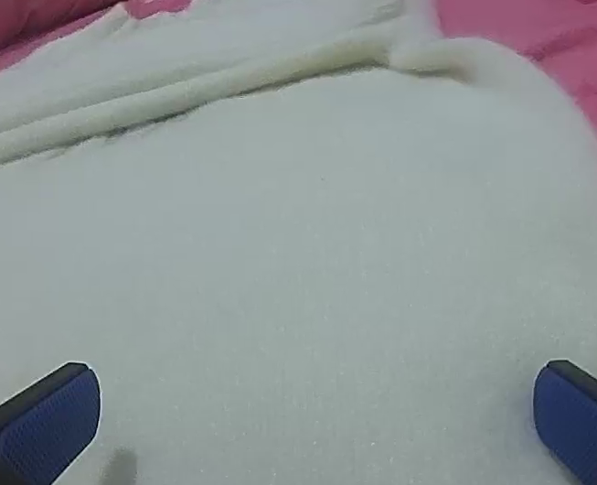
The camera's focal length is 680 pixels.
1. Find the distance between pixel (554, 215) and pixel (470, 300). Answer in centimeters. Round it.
approximately 4 cm
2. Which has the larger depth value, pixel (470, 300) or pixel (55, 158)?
pixel (55, 158)
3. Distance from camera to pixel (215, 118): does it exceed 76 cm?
no
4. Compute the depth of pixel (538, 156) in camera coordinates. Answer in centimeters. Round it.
approximately 21 cm
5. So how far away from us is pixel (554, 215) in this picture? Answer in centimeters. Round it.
approximately 19 cm
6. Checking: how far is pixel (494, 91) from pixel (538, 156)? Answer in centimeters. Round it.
approximately 7 cm
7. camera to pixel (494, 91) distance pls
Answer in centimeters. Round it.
approximately 27 cm
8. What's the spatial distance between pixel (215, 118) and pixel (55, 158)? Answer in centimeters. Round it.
approximately 9 cm
